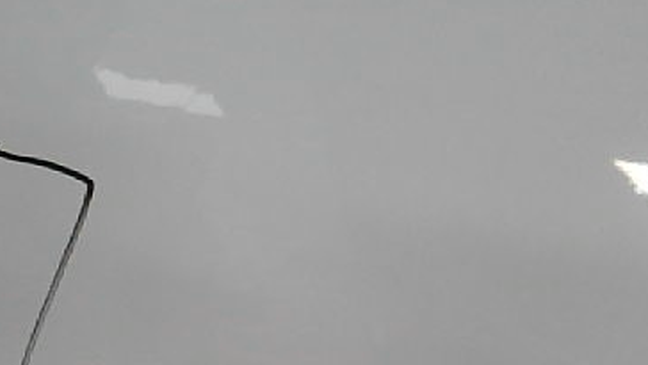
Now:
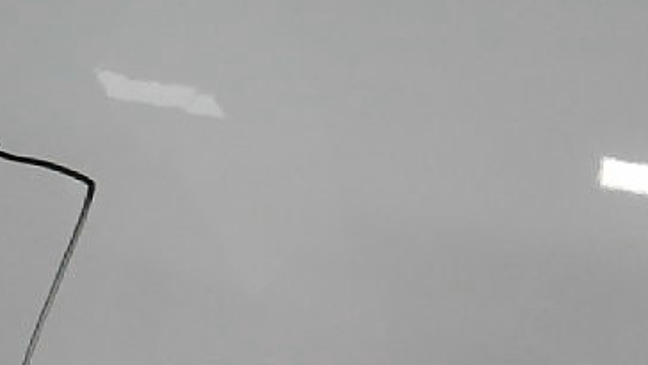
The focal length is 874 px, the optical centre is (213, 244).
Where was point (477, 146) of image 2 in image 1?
[478, 146]
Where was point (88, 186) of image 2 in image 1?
[87, 185]
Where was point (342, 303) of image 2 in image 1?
[342, 303]
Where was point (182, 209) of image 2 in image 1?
[181, 208]
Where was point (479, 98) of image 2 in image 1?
[480, 98]
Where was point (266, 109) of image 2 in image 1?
[265, 108]
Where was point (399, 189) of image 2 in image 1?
[399, 189]
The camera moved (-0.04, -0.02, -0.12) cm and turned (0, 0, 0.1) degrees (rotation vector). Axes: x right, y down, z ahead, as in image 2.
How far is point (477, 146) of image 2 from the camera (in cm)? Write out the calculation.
Match in image 1: (478, 146)
Lens distortion: small
Corrected for the turn = (478, 146) rotated by (0, 0, -0.1) degrees = (478, 146)
Disparity in x = 478 − 477 = 1 px, too small to triangulate
Estimated depth ≈ 35.9 cm
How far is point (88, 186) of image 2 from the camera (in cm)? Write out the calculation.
Match in image 1: (87, 185)
Lens distortion: small
Corrected for the turn = (87, 185) rotated by (0, 0, -0.1) degrees = (87, 185)
Disparity in x = 87 − 88 = -1 px, too small to triangulate
Estimated depth ≈ 45.2 cm
